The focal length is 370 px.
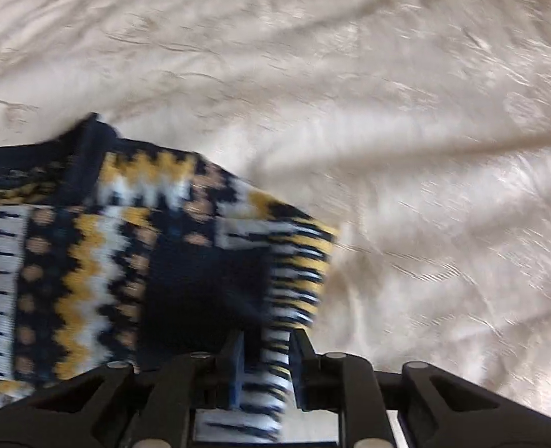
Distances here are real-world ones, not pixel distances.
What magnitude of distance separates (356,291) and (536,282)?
0.117 meters

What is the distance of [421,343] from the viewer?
18.3 centimetres

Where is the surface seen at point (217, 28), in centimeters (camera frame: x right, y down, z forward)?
(-4.9, -16.9, 29.3)

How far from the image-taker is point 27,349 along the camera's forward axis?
15.9 cm

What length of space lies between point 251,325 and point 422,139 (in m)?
0.168

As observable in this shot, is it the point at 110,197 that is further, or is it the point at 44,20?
the point at 44,20

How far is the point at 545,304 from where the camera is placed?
184 millimetres

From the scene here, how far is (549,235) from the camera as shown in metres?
0.200

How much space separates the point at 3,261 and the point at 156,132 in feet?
0.418

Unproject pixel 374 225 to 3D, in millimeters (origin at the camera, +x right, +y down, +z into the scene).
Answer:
(57, 0, 213)

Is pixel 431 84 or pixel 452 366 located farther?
pixel 431 84

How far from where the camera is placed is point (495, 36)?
12.68 inches

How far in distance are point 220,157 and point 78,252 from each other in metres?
0.101

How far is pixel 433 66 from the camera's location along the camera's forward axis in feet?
0.931

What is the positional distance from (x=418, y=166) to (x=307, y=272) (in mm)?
108

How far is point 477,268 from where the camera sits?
19.9 centimetres

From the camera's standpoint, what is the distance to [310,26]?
0.301 meters

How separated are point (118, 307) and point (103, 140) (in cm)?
10.2

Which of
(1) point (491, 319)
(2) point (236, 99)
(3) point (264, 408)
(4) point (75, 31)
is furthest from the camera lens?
(4) point (75, 31)

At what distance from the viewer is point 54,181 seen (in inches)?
7.99

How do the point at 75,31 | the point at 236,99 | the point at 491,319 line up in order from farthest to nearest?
the point at 75,31, the point at 236,99, the point at 491,319

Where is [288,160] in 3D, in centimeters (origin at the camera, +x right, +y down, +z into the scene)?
(0.8, -3.8, 23.0)

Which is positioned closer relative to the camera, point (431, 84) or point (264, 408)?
point (264, 408)
